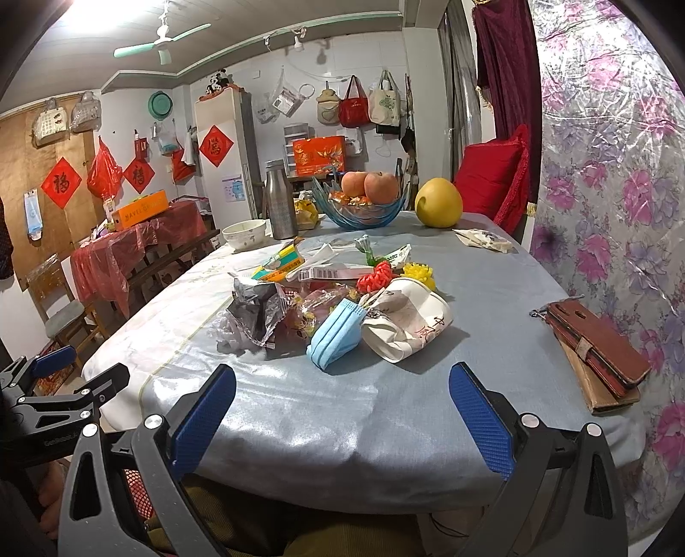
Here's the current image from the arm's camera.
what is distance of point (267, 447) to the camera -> ~0.176 meters
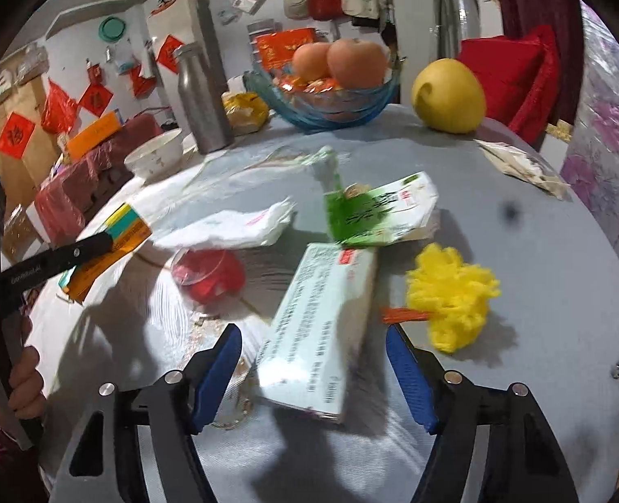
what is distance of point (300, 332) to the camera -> ~0.106 meters
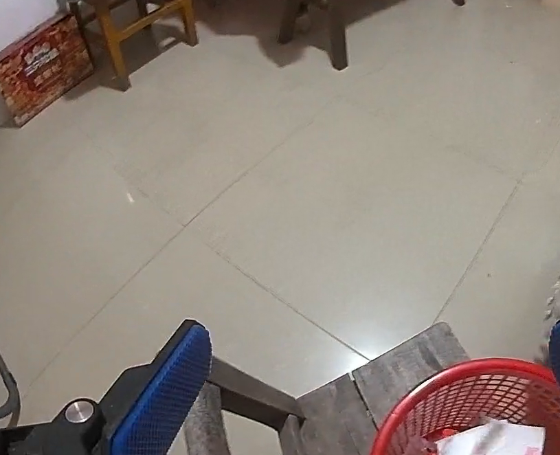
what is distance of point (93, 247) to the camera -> ~1.038 meters
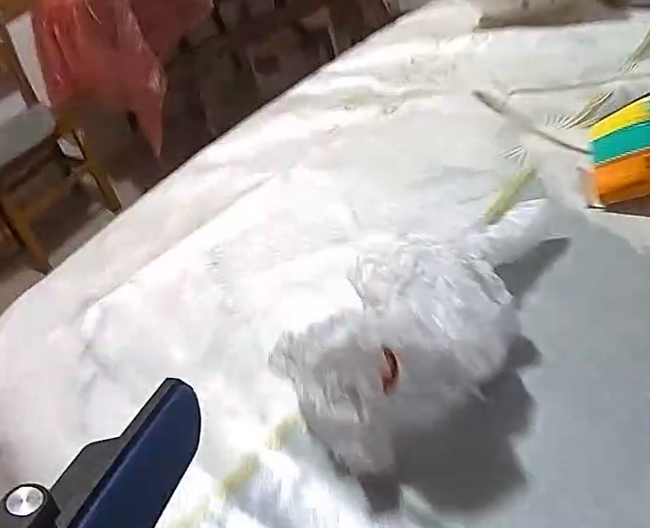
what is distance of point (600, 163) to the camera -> ~0.205 meters
